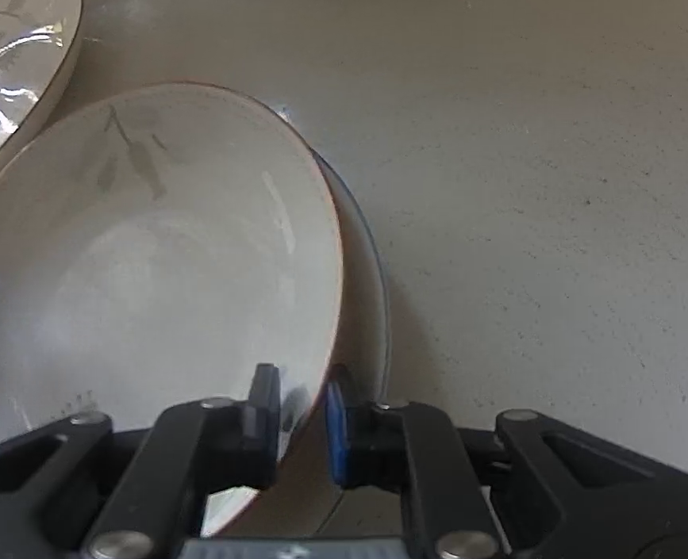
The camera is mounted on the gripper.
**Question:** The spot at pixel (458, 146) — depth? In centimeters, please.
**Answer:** About 23.5 cm

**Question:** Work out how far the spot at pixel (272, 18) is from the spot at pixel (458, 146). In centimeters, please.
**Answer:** About 13.2 cm

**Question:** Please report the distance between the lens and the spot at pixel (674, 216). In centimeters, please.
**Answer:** About 20.1 cm

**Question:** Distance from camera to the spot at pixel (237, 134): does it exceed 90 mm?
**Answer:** Yep

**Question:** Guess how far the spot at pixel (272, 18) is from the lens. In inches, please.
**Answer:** About 11.4 in

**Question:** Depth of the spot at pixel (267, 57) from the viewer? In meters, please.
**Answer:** About 0.280 m

